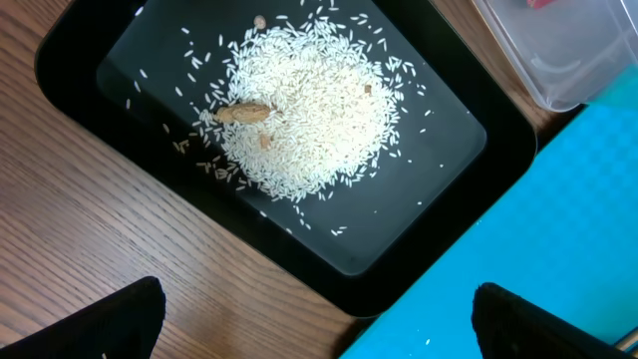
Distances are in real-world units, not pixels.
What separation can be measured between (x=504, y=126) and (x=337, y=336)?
226 millimetres

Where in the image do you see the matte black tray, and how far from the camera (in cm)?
[449, 170], 26.1 cm

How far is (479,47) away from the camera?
23.9 centimetres

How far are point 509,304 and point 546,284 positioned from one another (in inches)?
11.62

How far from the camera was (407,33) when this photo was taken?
223 millimetres

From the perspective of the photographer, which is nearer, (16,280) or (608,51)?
(608,51)

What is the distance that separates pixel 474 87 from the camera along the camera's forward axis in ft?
0.729

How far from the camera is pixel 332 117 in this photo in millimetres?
233

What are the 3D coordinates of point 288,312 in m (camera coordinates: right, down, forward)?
(-0.027, 0.115, 0.282)

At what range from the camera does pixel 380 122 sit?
0.240 m

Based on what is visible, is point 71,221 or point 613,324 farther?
point 613,324

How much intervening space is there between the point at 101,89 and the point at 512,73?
0.294 meters

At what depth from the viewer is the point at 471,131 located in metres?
0.254

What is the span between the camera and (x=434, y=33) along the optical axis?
0.205 meters

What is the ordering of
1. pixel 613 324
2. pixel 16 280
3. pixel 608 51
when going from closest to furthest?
1. pixel 608 51
2. pixel 16 280
3. pixel 613 324

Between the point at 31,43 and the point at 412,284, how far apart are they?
0.980 feet

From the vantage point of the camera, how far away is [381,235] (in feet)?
0.883

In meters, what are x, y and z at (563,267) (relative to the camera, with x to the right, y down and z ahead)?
(0.232, 0.083, 0.305)
